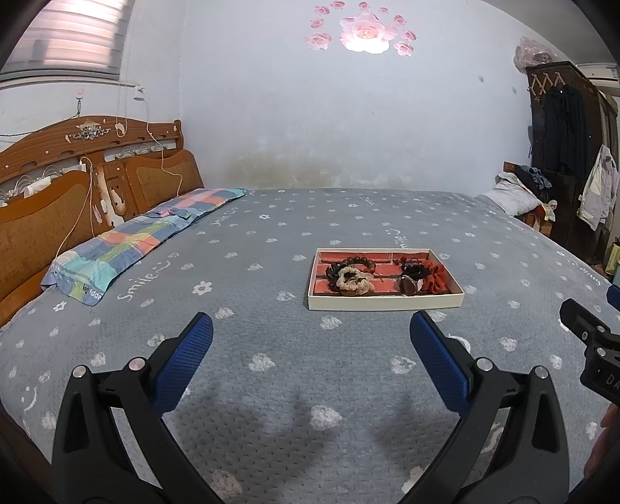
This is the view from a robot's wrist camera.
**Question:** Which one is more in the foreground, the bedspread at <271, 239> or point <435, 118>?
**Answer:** It's the bedspread at <271, 239>.

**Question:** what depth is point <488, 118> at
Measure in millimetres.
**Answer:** Estimated at 1354 millimetres.

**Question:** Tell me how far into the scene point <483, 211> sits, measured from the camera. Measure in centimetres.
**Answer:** It's roughly 115.9 centimetres from the lens.

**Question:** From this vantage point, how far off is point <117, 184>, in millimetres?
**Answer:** The depth is 893 millimetres.

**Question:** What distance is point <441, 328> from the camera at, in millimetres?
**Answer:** The camera is 379 millimetres from point <441, 328>.

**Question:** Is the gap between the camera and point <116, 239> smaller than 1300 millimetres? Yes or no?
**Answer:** yes

